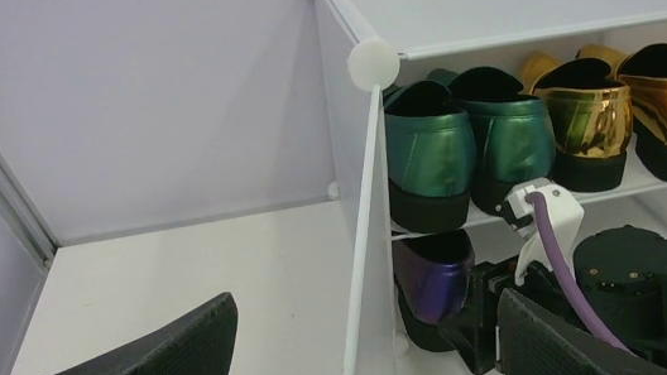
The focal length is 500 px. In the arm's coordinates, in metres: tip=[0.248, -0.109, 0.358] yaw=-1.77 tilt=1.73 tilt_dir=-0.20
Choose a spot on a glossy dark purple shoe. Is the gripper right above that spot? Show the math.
Glossy dark purple shoe: at (432, 265)
Going straight down, the gripper lands: below the image
Offset right in the image ≈ 0.052 m
Offset up in the image ≈ 0.245 m
Image right, in the arm's axes = (cos(yaw), sin(yaw)) = (cos(-1.77), sin(-1.77)) = (-0.198, -0.980)
Image up, in the arm's axes = (-sin(yaw), cos(yaw)) = (0.980, -0.198)
Move = offset right × image right + offset up × image up = 0.052 × (-0.198, -0.980) + 0.245 × (0.980, -0.198) = (0.230, -0.099) m
Goal = tip + move = (0.248, -0.109) + (0.230, -0.099) = (0.478, -0.208) m
Length of the move = √(0.230² + (-0.099)²) = 0.250 m
Lined up (within 0.02 m)? 0.250 ≥ 0.02, so no
